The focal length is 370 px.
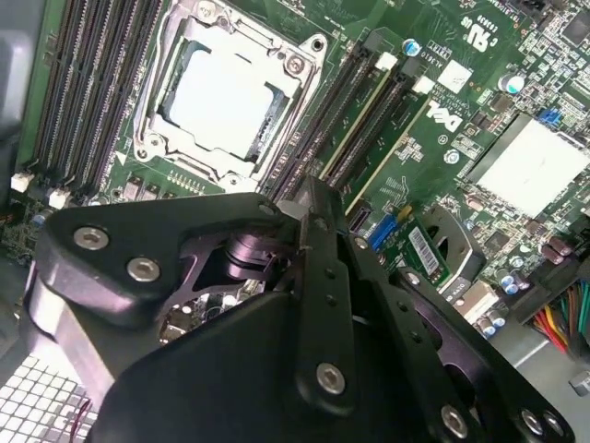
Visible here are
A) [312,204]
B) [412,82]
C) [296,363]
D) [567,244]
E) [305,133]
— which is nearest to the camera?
[296,363]

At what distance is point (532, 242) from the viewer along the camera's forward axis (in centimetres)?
22.5

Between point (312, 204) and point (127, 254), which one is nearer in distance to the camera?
point (127, 254)

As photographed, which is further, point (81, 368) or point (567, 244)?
point (567, 244)

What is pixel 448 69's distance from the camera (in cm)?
17.8

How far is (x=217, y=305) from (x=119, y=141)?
12.3cm

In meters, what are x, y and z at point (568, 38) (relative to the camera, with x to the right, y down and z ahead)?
(0.129, -0.085, 0.170)

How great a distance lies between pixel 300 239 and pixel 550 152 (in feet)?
0.496

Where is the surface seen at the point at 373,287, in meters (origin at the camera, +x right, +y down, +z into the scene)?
(0.023, 0.020, 0.104)

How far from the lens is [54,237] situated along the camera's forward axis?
0.069 metres

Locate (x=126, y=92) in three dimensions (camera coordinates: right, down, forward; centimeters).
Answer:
(-8.4, -6.3, 18.2)

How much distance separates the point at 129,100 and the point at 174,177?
0.046 meters

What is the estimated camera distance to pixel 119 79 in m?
0.181

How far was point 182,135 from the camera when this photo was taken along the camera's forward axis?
0.189m

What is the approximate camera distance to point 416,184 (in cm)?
20.7

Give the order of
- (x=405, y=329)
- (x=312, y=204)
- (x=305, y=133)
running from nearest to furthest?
(x=405, y=329) → (x=312, y=204) → (x=305, y=133)

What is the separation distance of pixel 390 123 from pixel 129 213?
135mm

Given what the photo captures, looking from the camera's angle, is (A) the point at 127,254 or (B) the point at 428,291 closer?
(A) the point at 127,254

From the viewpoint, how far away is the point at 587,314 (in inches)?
8.01

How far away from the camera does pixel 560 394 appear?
207 mm

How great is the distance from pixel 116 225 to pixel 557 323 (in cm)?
24.3

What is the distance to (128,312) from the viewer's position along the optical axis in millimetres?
67

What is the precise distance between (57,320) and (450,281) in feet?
0.460
